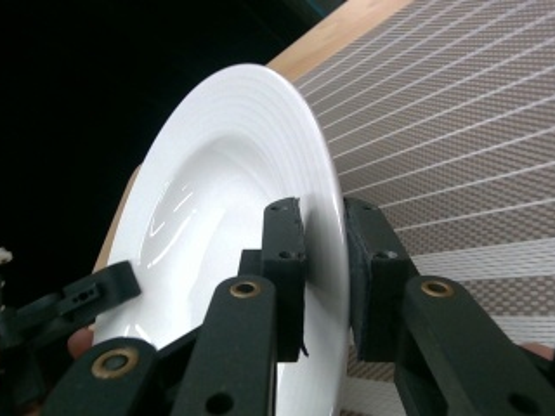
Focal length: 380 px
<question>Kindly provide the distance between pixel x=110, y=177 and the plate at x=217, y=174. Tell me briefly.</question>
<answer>Approximately 45.2 inches.</answer>
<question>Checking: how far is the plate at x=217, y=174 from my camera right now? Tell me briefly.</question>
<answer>Close to 7.7 inches.</answer>
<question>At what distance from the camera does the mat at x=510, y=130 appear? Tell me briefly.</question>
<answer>That's 5.1 inches.</answer>
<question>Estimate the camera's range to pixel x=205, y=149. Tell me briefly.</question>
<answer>Looks like 7.7 inches.</answer>
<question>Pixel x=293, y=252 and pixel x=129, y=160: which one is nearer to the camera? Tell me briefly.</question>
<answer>Pixel x=293, y=252 is closer to the camera.</answer>
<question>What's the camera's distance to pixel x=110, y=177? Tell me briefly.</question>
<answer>That's 48.2 inches.</answer>
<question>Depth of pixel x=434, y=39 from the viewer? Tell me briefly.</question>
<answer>About 7.1 inches.</answer>
